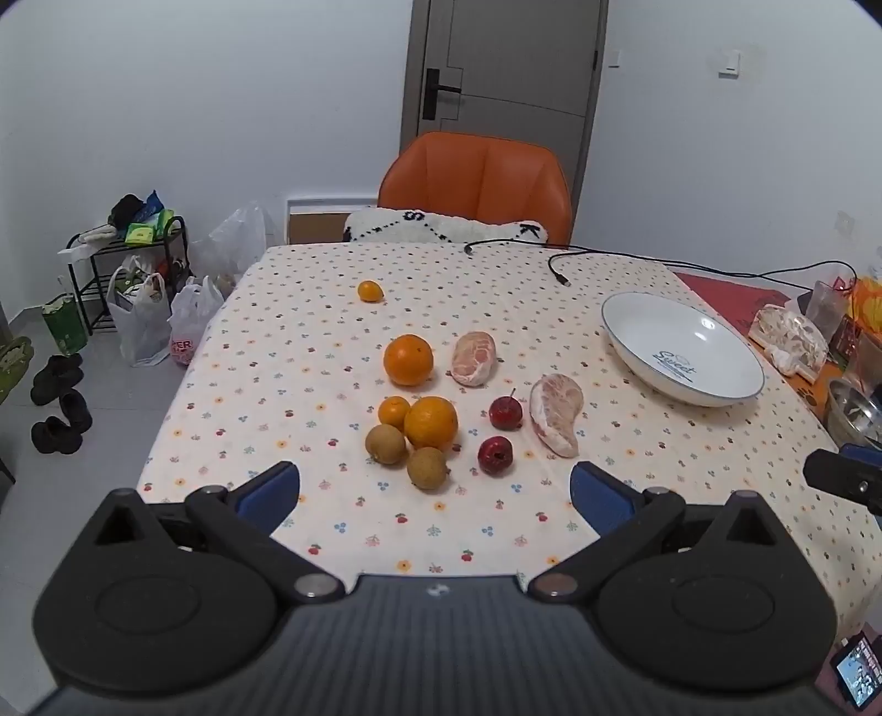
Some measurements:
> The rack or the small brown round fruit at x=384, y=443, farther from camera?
The rack.
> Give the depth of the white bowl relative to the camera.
~43.2 cm.
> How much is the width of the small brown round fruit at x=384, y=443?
~2.8 cm.
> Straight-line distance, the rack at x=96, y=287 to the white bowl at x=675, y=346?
~238.9 cm.
